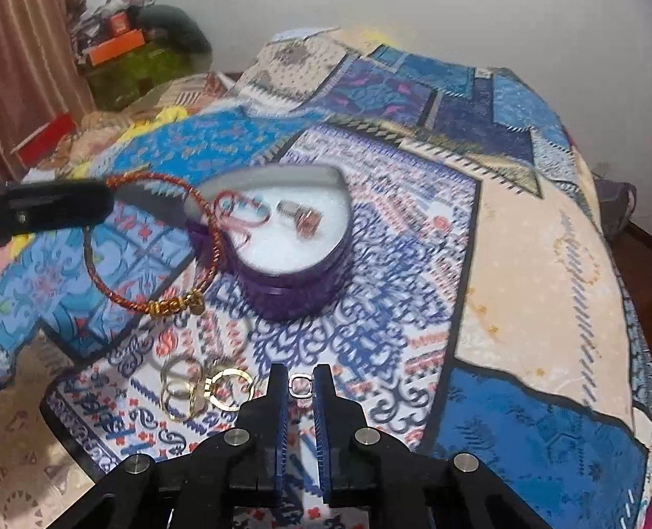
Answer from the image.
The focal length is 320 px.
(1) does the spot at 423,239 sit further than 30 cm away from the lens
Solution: No
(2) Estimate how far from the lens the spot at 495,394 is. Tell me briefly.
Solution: It's about 13.3 cm away.
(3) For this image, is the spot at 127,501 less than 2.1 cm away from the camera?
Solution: No
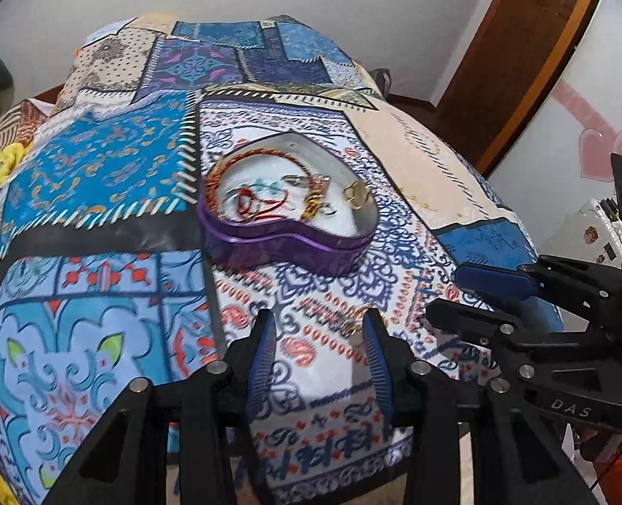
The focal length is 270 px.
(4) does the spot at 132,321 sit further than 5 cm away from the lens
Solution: Yes
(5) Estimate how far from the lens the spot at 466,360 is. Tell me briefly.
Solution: It's about 13.1 cm away.
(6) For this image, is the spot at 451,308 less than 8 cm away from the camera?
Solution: No
